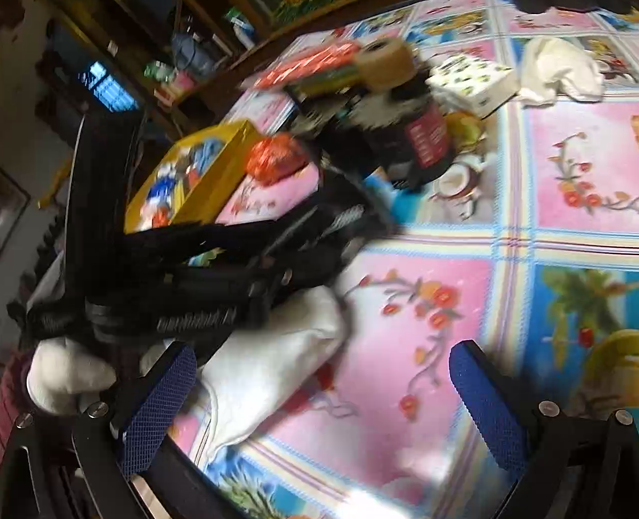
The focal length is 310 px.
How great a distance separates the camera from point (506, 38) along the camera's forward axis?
0.261 meters

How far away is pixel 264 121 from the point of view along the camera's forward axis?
1.504ft

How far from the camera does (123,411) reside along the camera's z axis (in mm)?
68

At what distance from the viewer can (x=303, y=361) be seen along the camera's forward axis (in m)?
0.173

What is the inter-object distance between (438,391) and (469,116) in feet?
0.703

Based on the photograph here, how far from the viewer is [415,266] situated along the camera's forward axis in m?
0.182

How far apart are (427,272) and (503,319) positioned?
53mm

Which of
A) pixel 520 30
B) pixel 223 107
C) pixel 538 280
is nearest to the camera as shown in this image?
pixel 538 280

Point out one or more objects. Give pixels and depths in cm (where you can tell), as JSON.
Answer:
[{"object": "white patterned tissue pack", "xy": [469, 80], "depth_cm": 21.7}, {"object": "white cloth", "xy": [277, 363]}]

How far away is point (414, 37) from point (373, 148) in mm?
333

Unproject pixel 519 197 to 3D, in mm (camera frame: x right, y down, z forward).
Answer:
(122, -38, 164)

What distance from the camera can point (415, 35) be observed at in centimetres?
38.0

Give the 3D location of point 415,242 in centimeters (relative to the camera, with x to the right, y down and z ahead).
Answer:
(6.0, -1.0, 19.2)

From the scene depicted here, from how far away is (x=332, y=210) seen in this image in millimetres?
211

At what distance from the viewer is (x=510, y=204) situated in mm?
165

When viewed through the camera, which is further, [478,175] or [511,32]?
[511,32]

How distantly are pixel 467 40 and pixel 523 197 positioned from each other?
0.937ft

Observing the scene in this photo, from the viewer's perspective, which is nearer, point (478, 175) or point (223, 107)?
point (478, 175)
